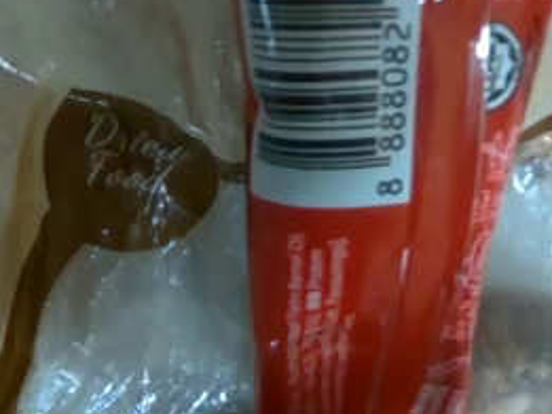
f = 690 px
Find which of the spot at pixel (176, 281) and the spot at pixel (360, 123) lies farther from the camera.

The spot at pixel (176, 281)

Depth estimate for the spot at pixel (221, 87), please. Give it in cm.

Roughly 8.7 centimeters

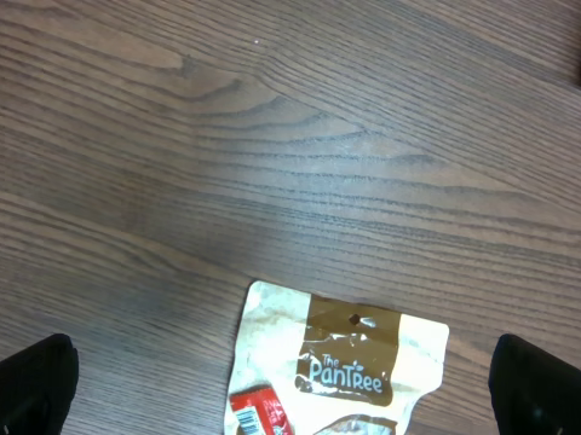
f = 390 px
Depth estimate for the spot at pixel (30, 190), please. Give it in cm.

Roughly 24.8 centimeters

